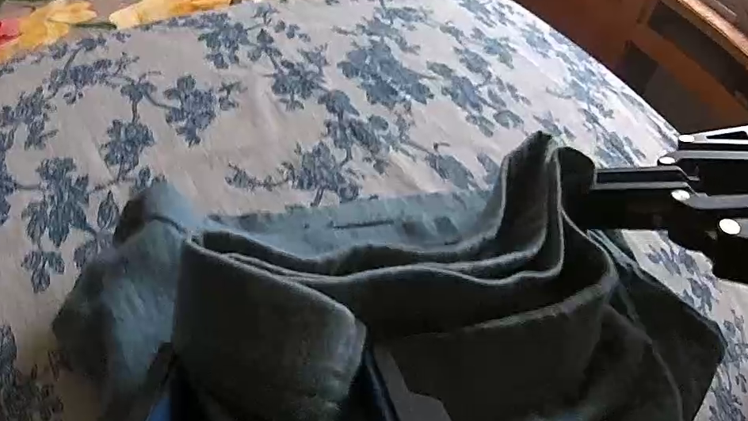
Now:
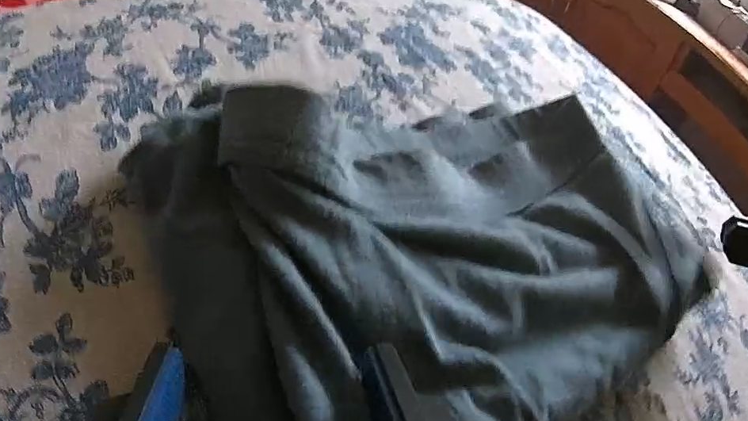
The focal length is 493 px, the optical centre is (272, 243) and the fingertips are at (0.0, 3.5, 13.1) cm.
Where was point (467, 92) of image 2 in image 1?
[450, 127]
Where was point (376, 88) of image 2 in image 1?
[345, 145]
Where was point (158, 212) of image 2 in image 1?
[105, 374]
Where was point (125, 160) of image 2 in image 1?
[62, 308]
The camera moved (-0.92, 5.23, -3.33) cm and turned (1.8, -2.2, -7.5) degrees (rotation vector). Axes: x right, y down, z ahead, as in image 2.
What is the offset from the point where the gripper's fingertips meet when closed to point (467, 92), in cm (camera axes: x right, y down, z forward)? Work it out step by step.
In image 1: (450, 127)
Lens distortion: too large to triangulate
Estimated depth ≈ 27.0 cm
Right of the camera ≈ 11.8 cm
Down from the camera ≈ -9.1 cm
Offset = (right, down, depth) - fingertips = (11.8, -9.1, 27.0) - (0.0, 3.5, 13.1) = (11.8, -12.6, 13.9) cm
Between the fingers? no
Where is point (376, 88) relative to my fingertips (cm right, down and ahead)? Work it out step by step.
In image 1: (345, 145)
Lens distortion: too large to triangulate
Estimated depth ≈ 25.4 cm
Right of the camera ≈ 5.7 cm
Down from the camera ≈ -8.4 cm
Offset = (right, down, depth) - fingertips = (5.7, -8.4, 25.4) - (0.0, 3.5, 13.1) = (5.7, -11.9, 12.3) cm
Between the fingers? no
